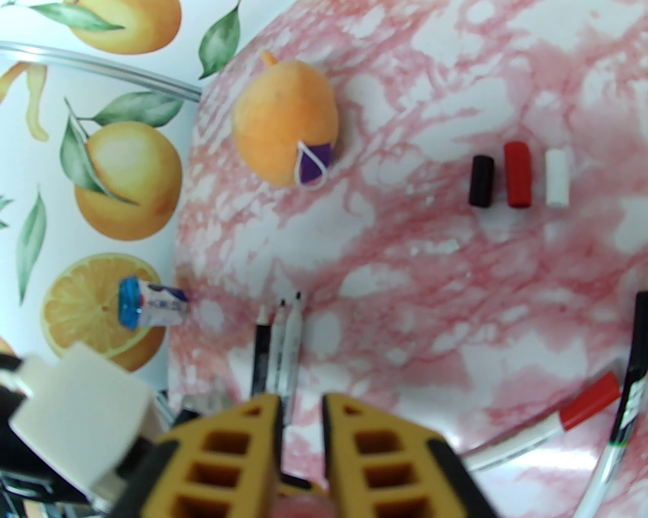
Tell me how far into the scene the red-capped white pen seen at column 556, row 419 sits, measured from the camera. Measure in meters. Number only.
0.115
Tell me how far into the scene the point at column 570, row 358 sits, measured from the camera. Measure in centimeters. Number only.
12.9
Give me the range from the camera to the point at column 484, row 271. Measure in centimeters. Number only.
18.3
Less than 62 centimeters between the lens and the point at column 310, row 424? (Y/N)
Y
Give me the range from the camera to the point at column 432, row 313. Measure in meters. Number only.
0.209
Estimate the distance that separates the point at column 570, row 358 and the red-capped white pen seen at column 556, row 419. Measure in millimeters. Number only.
35
